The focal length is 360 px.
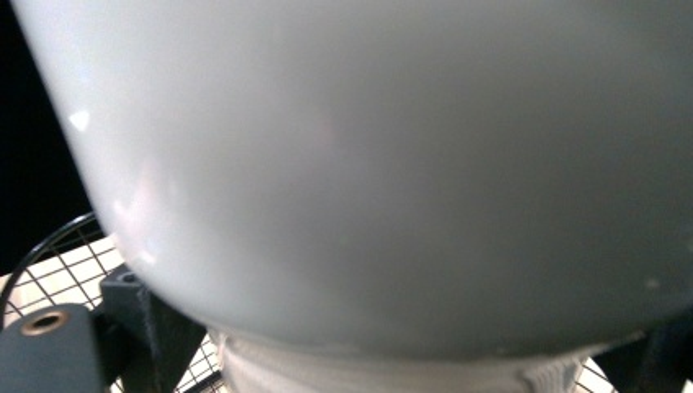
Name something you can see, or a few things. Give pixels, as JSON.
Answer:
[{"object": "white tumbler", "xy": [368, 164]}]

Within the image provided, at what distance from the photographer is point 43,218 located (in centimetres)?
42.3

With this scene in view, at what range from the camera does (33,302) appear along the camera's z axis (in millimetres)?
365

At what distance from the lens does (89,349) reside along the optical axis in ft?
0.192

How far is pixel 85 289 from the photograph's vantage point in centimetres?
38.7
